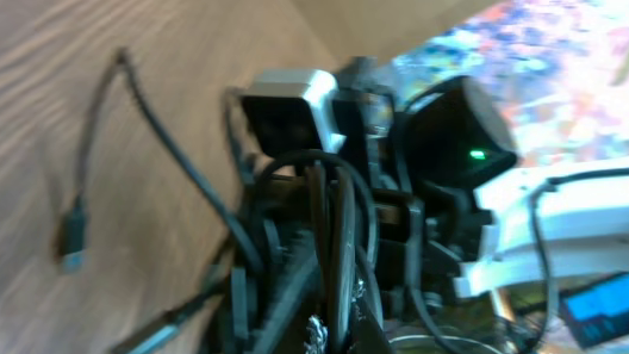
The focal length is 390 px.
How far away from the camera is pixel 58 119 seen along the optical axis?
0.296 m

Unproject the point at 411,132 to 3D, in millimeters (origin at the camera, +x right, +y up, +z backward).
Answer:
(64, 29, -251)

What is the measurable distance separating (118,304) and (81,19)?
0.244m

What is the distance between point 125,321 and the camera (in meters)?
0.281

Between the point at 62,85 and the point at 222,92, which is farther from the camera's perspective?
the point at 222,92

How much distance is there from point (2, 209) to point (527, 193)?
36.1cm

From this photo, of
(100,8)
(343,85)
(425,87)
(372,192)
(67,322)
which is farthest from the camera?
(425,87)

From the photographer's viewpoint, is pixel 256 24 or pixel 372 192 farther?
pixel 256 24

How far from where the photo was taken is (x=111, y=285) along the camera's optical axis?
28.2cm

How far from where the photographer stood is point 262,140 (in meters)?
0.196

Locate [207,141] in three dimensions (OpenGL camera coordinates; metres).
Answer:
(-0.112, 0.038, -0.417)

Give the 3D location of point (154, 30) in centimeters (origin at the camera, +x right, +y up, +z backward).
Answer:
(-16.7, 15.4, -41.5)

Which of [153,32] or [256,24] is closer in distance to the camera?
[153,32]

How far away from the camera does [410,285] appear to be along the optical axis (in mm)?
208

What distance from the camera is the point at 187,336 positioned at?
314 millimetres

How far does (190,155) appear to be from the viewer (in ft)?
1.275

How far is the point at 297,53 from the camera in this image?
685 millimetres

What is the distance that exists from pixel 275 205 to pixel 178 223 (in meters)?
0.178

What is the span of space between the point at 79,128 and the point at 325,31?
1.953 feet

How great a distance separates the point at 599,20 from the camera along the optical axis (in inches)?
28.71

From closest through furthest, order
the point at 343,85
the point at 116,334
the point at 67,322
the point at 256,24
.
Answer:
1. the point at 343,85
2. the point at 67,322
3. the point at 116,334
4. the point at 256,24

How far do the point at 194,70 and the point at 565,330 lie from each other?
1.681 m

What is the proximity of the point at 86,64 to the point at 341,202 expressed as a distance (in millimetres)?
320
